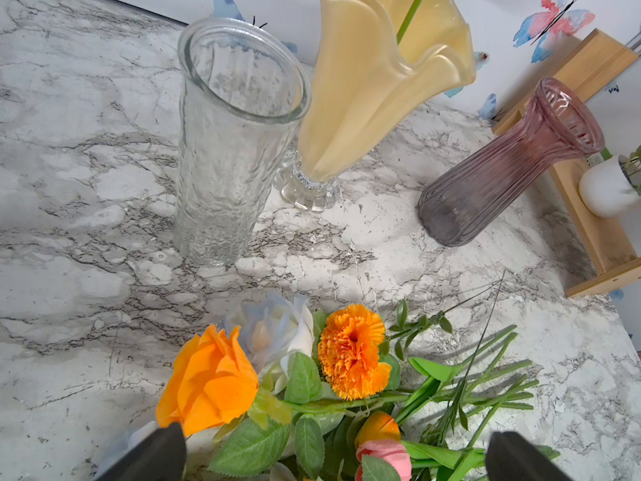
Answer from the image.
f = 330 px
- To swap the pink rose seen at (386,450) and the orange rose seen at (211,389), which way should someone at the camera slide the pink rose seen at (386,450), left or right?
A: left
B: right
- A
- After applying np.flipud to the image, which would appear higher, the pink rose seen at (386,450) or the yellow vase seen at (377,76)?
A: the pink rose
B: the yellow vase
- A
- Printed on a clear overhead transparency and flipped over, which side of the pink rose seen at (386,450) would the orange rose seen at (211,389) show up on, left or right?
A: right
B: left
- A
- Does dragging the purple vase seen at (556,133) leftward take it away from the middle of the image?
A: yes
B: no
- B
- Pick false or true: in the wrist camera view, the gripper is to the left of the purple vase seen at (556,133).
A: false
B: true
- B
